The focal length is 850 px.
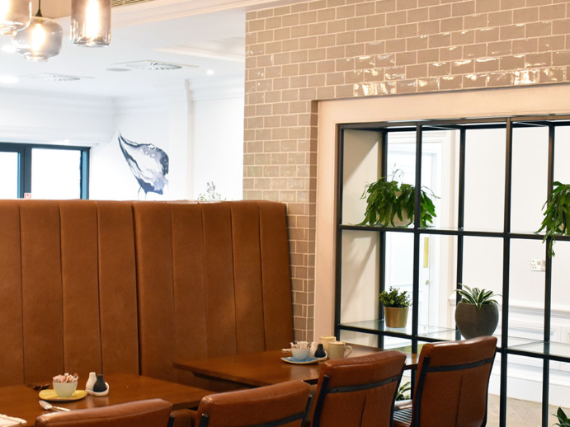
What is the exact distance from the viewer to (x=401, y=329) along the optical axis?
519cm

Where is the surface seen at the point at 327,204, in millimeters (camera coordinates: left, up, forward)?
(-266, 55, 5367)

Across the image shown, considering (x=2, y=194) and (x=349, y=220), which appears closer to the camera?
(x=349, y=220)

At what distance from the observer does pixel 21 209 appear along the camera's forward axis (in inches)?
167

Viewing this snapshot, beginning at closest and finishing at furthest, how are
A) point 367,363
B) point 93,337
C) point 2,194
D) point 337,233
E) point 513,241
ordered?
point 367,363
point 93,337
point 337,233
point 513,241
point 2,194

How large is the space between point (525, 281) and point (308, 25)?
2.70 m

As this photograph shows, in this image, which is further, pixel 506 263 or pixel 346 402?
pixel 506 263

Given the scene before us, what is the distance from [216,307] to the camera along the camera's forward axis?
5.06 m

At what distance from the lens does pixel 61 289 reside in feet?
14.4

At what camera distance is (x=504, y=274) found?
182 inches

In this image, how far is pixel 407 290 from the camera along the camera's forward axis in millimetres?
5430

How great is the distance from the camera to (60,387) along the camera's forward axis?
134 inches

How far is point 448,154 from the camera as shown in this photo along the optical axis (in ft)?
17.6

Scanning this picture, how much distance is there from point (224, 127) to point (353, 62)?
5.44 meters

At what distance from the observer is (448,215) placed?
18.2ft

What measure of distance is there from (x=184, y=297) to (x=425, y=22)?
81.4 inches

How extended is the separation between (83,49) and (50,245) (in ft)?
13.3

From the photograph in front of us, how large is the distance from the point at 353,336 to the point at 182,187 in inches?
234

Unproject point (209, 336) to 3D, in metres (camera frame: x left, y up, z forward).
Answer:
(0.45, -0.73, 5.01)

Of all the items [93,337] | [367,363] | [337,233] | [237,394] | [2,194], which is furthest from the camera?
[2,194]

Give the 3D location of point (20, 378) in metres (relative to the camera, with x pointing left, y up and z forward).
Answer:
(1.30, -0.81, 4.21)

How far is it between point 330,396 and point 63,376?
110 centimetres

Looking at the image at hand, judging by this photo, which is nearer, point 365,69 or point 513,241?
point 365,69
